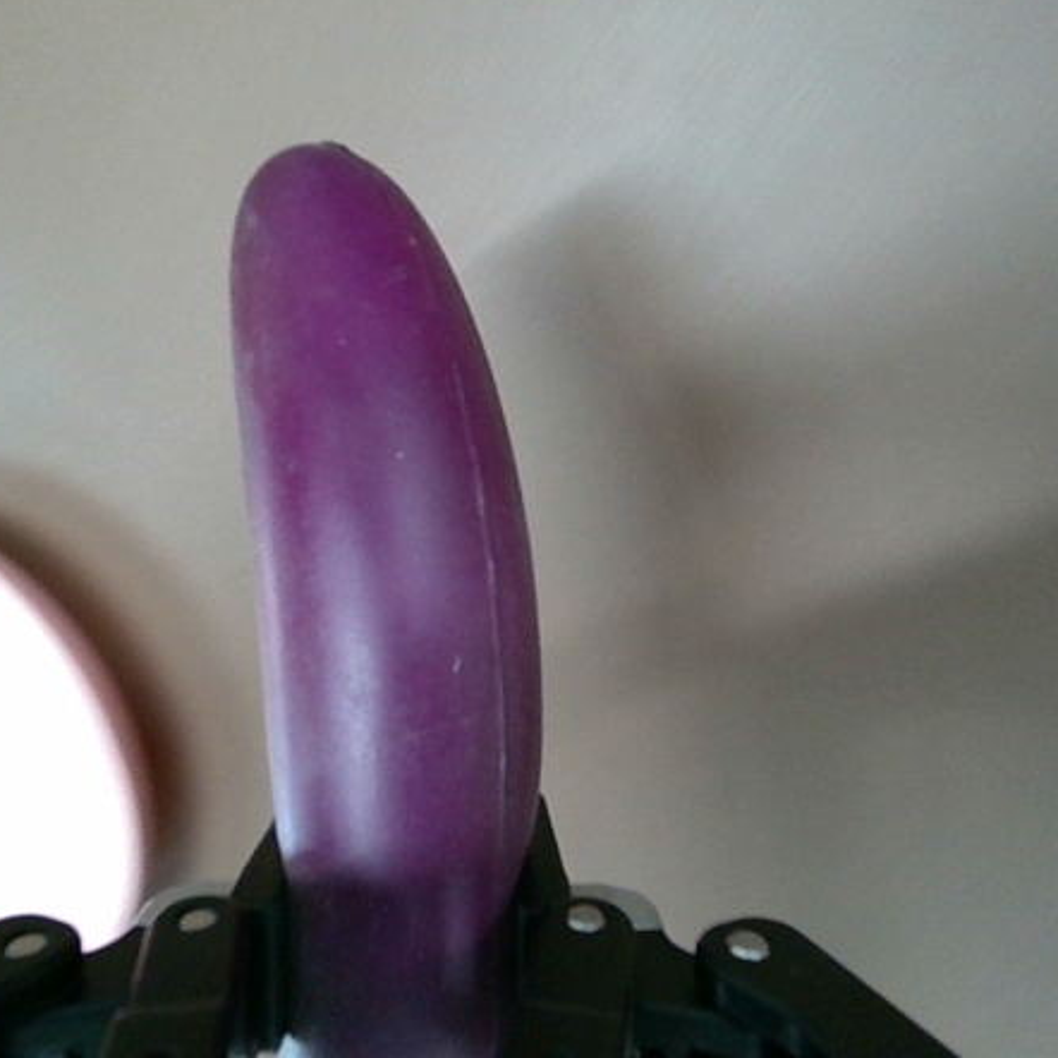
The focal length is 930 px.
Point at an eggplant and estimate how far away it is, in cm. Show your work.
Position in the image: (398, 621)
Endpoints: (258, 611), (533, 589)
Size in pixels = √((533 - 258)² + (611 - 589)²) = 276 px
Real size ≈ 3.7 cm
Distance from the camera = focal length · real size / size in pixels = 930 · 3.7 / 276 = 12.5 cm
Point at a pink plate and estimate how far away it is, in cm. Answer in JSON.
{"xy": [25, 769], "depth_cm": 34.5}
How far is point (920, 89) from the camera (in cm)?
19.2
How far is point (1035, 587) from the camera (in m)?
0.21
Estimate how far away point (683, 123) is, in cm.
21.0
